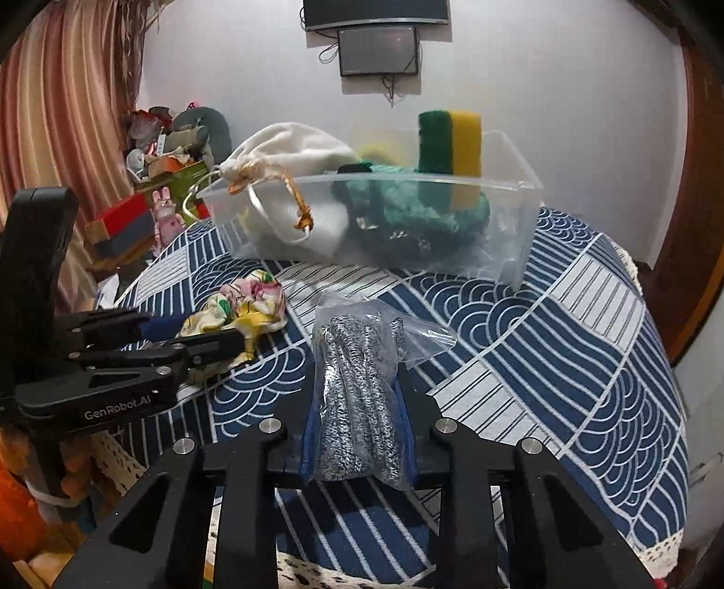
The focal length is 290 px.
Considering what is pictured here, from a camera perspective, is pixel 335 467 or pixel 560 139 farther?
pixel 560 139

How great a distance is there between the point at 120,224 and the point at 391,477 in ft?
4.070

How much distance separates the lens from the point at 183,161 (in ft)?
4.086

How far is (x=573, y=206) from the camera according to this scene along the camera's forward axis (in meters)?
1.332

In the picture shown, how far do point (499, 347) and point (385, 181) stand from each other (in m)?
0.115

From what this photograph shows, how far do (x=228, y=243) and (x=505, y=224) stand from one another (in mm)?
223

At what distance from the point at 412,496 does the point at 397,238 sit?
0.148 m

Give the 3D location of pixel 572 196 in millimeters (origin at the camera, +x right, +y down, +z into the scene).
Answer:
(1265, -594, 1299)

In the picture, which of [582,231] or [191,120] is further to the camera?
[191,120]

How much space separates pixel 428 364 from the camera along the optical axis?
14.7cm

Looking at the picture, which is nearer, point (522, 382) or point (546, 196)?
point (522, 382)

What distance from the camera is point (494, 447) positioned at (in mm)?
68

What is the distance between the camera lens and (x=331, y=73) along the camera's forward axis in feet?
3.885

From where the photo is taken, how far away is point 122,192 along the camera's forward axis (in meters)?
1.203

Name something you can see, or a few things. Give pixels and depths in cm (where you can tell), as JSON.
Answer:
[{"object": "cream drawstring pouch", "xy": [288, 149], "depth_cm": 20.5}, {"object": "clear bin", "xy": [510, 255]}, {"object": "bagged grey knit", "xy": [358, 375], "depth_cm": 10.7}, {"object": "upright sponge", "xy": [450, 144], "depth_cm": 14.8}]

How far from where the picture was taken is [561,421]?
0.355 feet

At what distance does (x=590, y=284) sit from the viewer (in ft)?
0.529

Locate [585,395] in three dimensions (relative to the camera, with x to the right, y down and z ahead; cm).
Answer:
(12.1, 5.3, 11.2)
